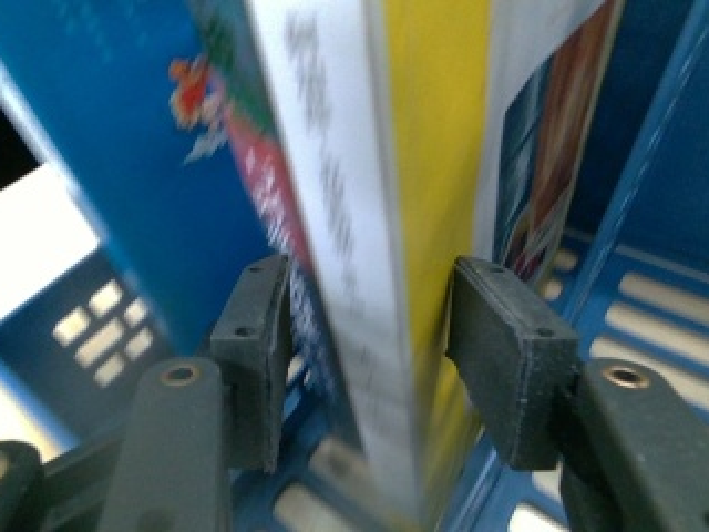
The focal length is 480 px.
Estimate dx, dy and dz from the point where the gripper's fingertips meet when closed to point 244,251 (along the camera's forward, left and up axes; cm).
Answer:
(9.5, 5.1, 1.3)

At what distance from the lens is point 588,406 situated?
0.215ft

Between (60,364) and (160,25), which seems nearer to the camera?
(160,25)

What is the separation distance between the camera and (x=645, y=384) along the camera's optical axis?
66mm

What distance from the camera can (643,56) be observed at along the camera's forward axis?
216mm

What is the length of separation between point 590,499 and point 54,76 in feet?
0.515

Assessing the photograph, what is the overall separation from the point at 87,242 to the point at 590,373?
1.124 ft

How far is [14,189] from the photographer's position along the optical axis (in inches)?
15.07

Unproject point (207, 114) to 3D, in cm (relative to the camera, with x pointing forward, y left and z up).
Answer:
(16.9, 5.3, 5.4)

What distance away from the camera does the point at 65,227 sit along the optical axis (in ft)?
1.123

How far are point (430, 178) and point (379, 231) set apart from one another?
0.049 ft

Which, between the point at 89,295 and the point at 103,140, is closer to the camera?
the point at 103,140

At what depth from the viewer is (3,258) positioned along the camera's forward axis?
0.326 metres

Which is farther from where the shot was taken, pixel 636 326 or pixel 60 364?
pixel 636 326

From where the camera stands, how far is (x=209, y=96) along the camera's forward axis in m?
0.167

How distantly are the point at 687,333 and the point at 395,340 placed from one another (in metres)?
0.206

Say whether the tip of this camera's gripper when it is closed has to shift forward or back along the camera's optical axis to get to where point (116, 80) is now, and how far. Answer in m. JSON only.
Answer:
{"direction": "forward", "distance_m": 0.030}

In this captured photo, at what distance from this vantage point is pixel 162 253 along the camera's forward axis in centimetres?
17.7

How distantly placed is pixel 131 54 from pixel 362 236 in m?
0.104

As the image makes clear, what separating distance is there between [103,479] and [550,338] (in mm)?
64

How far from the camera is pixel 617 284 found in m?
0.263

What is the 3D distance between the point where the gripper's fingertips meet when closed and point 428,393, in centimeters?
3.6

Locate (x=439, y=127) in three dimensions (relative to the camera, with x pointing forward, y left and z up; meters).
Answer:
(0.089, -0.016, 0.025)

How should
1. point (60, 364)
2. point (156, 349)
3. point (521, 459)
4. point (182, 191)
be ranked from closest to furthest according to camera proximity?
1. point (521, 459)
2. point (182, 191)
3. point (60, 364)
4. point (156, 349)

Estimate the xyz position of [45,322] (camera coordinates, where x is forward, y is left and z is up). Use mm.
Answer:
(184, 123, -22)

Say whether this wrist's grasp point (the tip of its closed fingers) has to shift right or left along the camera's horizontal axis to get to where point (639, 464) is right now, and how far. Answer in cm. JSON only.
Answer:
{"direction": "right", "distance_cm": 2.8}

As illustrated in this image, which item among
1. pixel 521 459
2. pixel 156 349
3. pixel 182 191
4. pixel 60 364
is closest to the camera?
pixel 521 459
